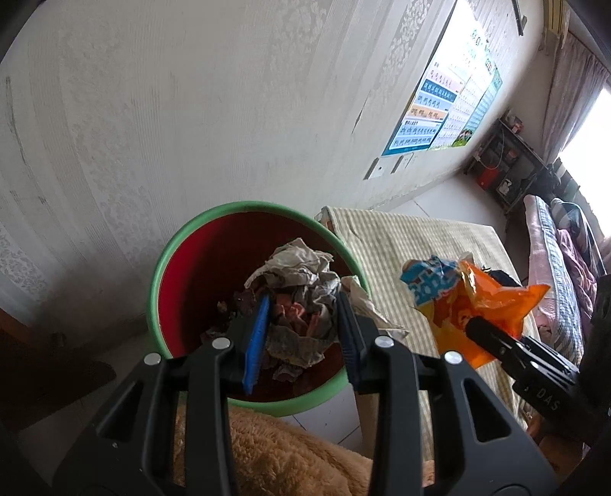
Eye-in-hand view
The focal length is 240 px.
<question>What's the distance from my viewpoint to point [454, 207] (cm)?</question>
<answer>The depth is 143.2 centimetres.</answer>
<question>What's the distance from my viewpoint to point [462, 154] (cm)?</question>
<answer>The depth is 143.4 centimetres.</answer>
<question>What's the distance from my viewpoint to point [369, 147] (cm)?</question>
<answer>The depth is 59.0 centimetres.</answer>
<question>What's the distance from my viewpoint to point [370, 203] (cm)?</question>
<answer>The depth is 93.3 centimetres.</answer>
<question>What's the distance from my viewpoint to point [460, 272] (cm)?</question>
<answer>The depth is 15.0 centimetres.</answer>
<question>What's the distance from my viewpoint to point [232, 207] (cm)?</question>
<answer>The depth is 28.5 centimetres.</answer>
